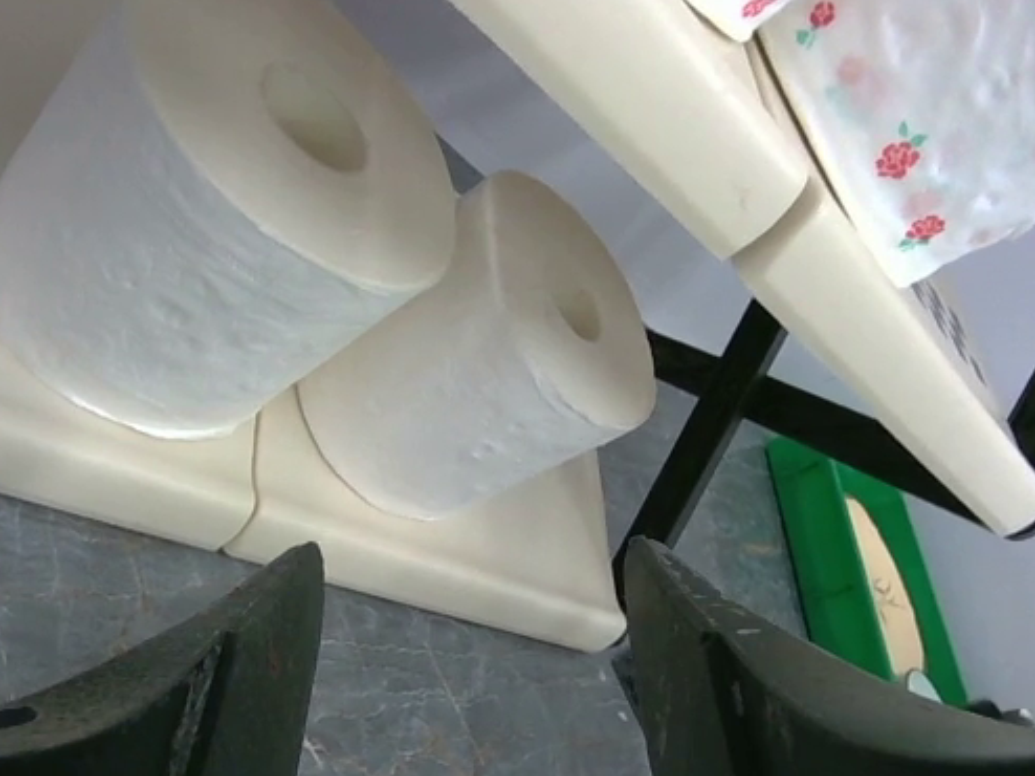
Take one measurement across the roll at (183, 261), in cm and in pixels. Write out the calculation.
Real size ≈ 14.5 cm
Edges: (74, 402), (360, 37)
Size in pixels = sqrt((360 - 74)^2 + (402 - 37)^2) = 464 px
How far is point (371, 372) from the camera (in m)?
0.293
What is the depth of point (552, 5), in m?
0.122
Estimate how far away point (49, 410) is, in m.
0.244
